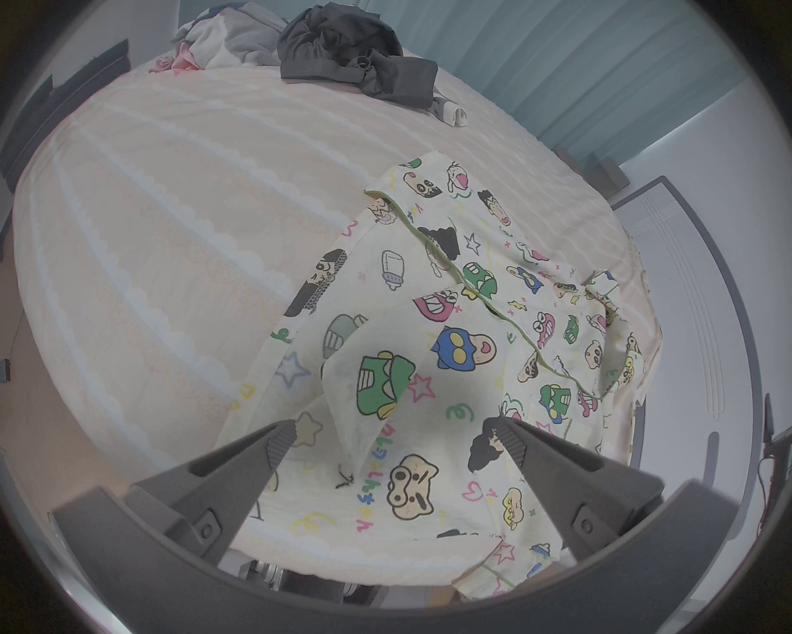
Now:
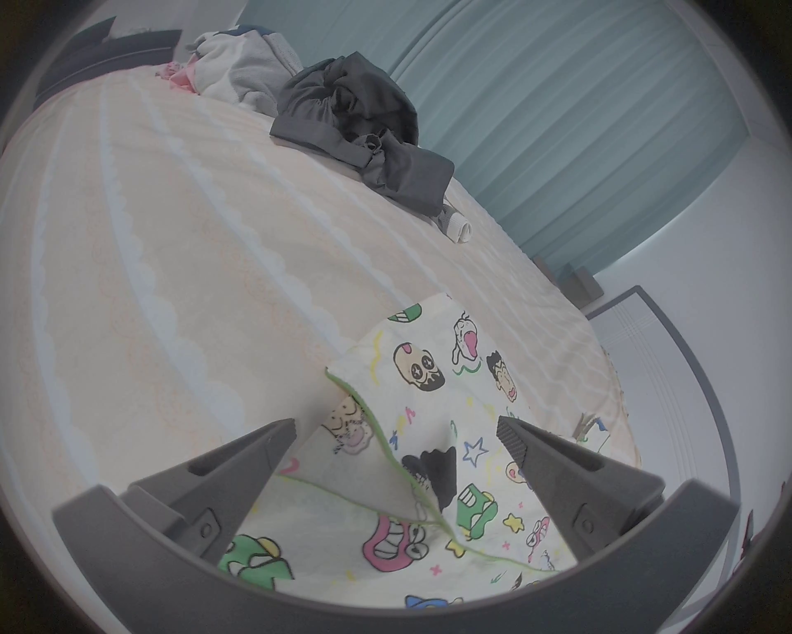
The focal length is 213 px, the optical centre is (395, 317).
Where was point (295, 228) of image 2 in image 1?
[326, 128]
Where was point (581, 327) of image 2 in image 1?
[596, 203]
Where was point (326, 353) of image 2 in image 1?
[362, 181]
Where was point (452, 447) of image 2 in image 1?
[451, 230]
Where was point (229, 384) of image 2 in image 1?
[313, 194]
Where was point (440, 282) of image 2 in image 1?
[438, 150]
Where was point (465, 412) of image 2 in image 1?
[460, 214]
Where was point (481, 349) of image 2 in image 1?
[474, 187]
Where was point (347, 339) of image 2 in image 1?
[374, 175]
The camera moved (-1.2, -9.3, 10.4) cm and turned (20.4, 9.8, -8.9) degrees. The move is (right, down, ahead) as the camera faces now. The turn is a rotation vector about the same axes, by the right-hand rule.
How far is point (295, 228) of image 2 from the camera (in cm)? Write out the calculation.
In image 1: (326, 128)
Lens distortion: too large to triangulate
Depth ≈ 16.2 cm
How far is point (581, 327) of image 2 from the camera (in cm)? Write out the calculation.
In image 1: (596, 203)
Lens distortion: too large to triangulate
Depth ≈ 53.6 cm
